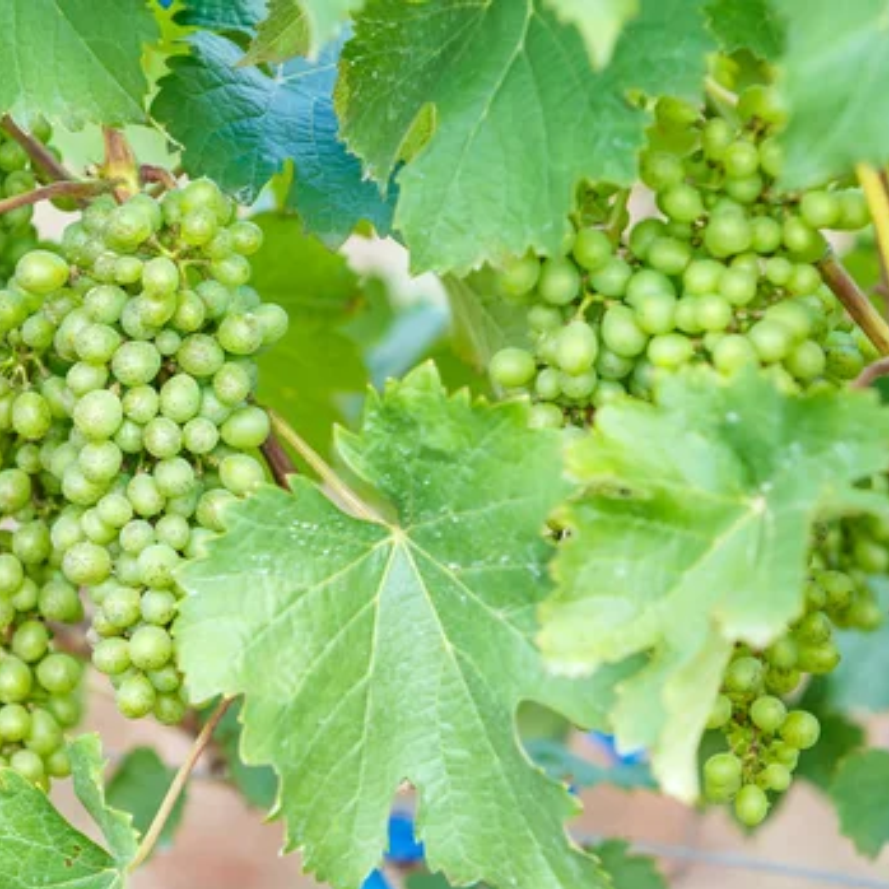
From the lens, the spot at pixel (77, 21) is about 0.78 m away.
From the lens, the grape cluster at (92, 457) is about 0.74 m away.
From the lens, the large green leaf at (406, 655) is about 0.72 m away.
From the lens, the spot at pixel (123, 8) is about 0.78 m away.
